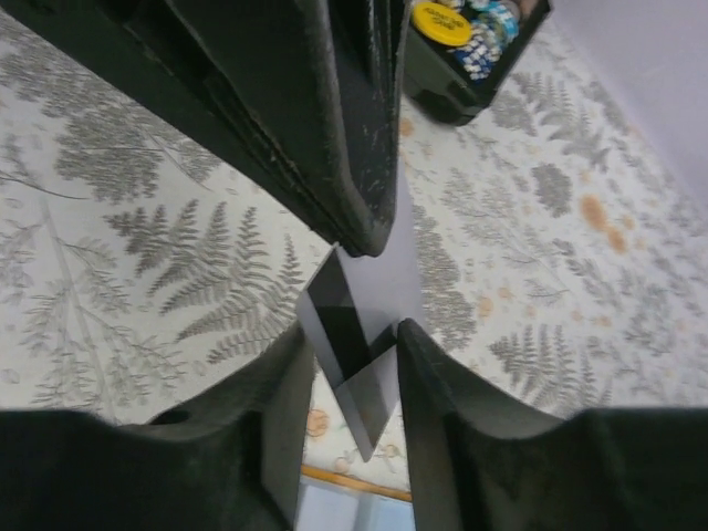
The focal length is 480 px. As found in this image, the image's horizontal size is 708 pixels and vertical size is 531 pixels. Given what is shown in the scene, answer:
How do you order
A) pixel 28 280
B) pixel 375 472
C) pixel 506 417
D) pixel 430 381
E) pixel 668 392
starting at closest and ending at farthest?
pixel 506 417 → pixel 430 381 → pixel 28 280 → pixel 375 472 → pixel 668 392

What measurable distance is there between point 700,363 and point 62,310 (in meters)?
0.60

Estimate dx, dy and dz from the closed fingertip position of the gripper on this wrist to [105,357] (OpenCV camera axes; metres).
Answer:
(-0.132, 0.029, 0.104)

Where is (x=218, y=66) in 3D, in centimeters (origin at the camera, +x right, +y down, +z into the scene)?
(-1.8, -2.7, 6.5)

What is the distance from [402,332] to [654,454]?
99mm

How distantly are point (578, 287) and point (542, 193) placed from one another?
0.10 m

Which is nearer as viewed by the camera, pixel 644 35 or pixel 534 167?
pixel 534 167

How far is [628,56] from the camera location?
0.57 m

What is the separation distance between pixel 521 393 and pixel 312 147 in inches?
14.08

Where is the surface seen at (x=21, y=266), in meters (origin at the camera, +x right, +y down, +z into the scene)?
(-0.173, 0.000, 0.248)

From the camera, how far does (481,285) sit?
1.297 feet

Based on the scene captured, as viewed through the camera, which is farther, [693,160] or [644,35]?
[693,160]

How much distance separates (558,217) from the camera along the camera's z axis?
1.542ft

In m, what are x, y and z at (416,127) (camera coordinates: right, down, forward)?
(0.054, -0.119, 0.414)

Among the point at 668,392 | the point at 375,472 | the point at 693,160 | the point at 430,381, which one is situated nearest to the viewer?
the point at 430,381

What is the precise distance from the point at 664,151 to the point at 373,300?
25.35 inches

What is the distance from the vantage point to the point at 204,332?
281 mm

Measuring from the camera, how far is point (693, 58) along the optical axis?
1.754ft

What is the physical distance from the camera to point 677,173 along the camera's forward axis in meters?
0.61

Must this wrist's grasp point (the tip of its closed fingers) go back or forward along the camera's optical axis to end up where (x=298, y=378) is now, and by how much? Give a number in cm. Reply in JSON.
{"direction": "back", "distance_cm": 5.5}

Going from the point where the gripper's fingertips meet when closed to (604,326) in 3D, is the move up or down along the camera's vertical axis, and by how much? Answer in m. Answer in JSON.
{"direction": "down", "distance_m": 0.039}

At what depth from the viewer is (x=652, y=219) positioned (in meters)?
0.55

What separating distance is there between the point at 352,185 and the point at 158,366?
0.714 ft

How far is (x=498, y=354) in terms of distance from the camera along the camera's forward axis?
1.253ft

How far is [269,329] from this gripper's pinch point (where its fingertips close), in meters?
0.16

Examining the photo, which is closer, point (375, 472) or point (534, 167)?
point (375, 472)

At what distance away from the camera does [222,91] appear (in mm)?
74
